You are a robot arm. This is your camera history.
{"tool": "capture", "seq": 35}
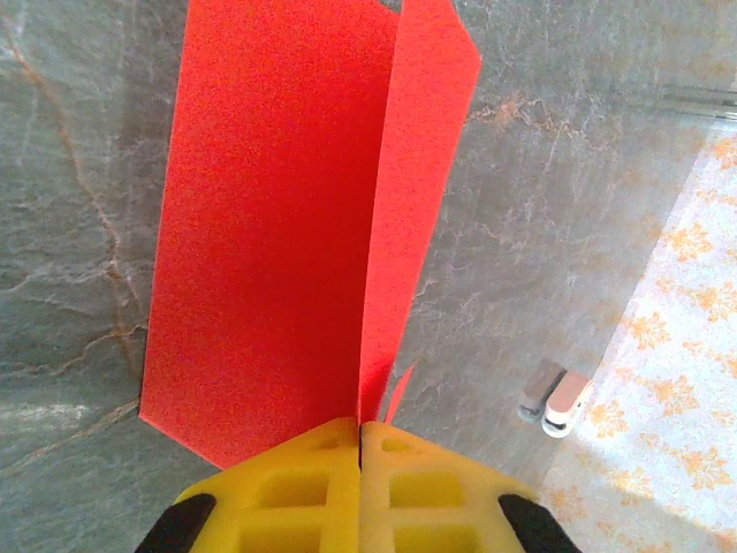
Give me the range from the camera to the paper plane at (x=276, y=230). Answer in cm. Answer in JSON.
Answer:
{"answer_cm": 9.3}
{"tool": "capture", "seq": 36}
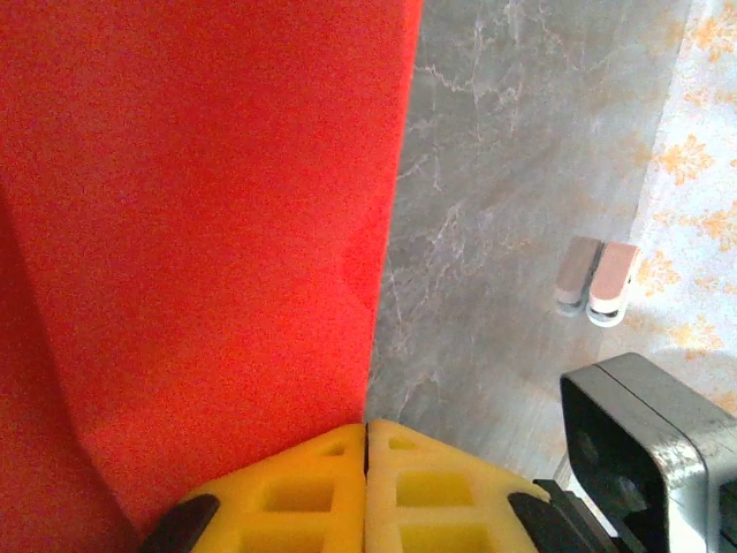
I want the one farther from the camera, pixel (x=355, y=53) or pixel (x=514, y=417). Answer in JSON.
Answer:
{"answer": "pixel (x=514, y=417)"}
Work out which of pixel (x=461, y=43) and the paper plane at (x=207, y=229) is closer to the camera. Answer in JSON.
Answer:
{"answer": "paper plane at (x=207, y=229)"}
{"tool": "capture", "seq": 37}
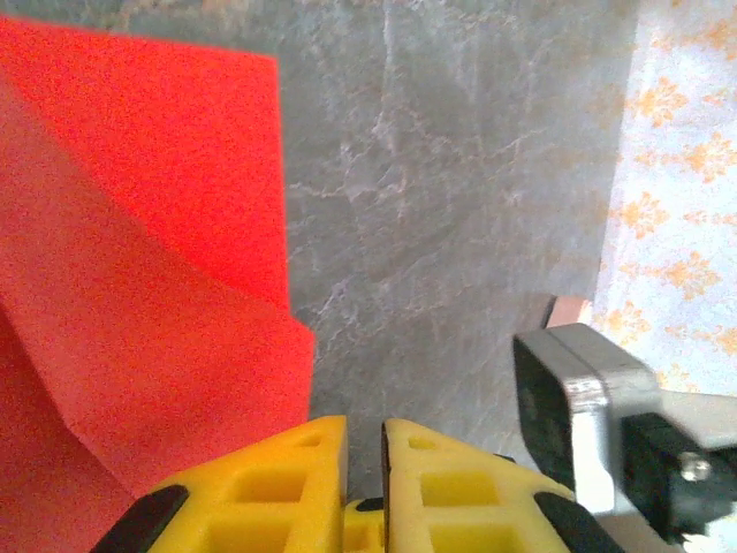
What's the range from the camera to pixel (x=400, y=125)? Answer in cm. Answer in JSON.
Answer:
{"answer_cm": 15.8}
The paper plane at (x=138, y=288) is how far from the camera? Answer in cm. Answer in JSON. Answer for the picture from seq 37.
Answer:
{"answer_cm": 8.7}
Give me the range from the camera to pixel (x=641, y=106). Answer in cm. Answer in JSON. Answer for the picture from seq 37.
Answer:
{"answer_cm": 57.4}
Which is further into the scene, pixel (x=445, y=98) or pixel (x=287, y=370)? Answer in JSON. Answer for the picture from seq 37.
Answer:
{"answer": "pixel (x=445, y=98)"}
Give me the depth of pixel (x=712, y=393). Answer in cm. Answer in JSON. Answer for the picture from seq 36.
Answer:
{"answer_cm": 54.8}
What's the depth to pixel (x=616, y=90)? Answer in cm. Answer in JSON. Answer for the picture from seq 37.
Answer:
{"answer_cm": 48.9}
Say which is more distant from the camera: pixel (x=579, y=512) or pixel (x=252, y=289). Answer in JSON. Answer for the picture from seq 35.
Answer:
{"answer": "pixel (x=579, y=512)"}
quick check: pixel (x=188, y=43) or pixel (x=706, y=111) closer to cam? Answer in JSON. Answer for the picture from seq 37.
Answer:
{"answer": "pixel (x=188, y=43)"}
